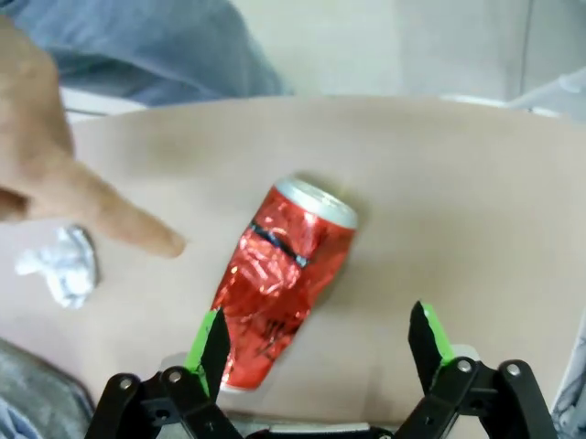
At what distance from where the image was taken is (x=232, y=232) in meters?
0.211

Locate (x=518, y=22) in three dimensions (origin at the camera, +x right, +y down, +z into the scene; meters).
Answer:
(0.819, -0.751, 0.865)

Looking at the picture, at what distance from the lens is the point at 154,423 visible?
0.086 meters

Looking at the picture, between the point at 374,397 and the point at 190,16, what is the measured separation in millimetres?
470

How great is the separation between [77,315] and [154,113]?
19.0 centimetres

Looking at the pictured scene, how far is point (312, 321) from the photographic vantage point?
0.209 m

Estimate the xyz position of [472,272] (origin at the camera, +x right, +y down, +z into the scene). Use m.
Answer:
(0.110, 0.029, 0.189)

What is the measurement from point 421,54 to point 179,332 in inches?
43.66

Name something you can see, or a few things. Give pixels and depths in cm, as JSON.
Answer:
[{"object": "brown table", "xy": [476, 201], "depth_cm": 18.3}, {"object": "crushed red aluminium can", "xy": [279, 275], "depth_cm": 16.6}]

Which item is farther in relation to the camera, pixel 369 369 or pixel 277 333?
pixel 369 369

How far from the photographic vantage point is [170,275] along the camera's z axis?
0.223m

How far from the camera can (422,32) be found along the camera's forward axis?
95.1cm

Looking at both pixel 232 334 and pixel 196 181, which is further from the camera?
pixel 196 181

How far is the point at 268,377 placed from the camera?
219 mm

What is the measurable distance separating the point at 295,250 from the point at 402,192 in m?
0.076

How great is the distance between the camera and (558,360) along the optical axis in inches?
7.18

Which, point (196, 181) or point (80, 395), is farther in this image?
point (80, 395)

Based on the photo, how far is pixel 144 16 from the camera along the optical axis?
296 mm
